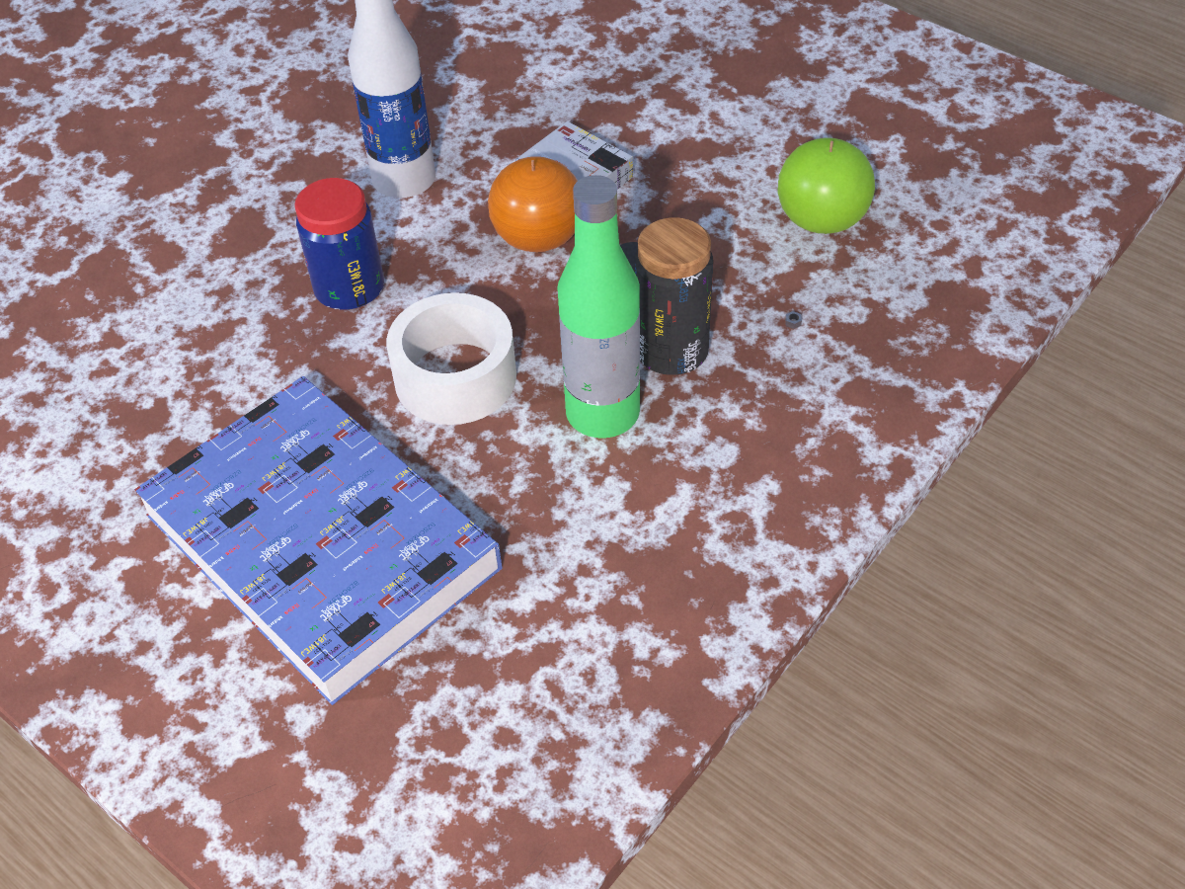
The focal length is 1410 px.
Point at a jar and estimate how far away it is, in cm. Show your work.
Position in the image: (339, 243)
Edges: (323, 179), (355, 307)
Apparent span = √((355 − 323)² + (307 − 179)²) = 132 px
Physical span ≈ 11.1 cm
Depth = focal length × physical span / apparent span = 1410 × 11.1 / 132 = 118.6 cm
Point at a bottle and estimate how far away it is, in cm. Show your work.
Position in the image: (599, 318)
Edges: (559, 306), (639, 306)
Apparent span = 639 − 559 = 80 px
Physical span ≈ 5.8 cm
Depth = focal length × physical span / apparent span = 1410 × 5.8 / 80 = 102.2 cm
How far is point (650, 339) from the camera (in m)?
1.13
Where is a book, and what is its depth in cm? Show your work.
Position in the image: (320, 535)
Edges: (237, 608), (394, 454)
Apparent span = √((394 − 237)² + (608 − 454)²) = 220 px
Physical span ≈ 16.3 cm
Depth = focal length × physical span / apparent span = 1410 × 16.3 / 220 = 104.5 cm
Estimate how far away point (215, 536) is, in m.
1.03
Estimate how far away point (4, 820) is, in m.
1.88
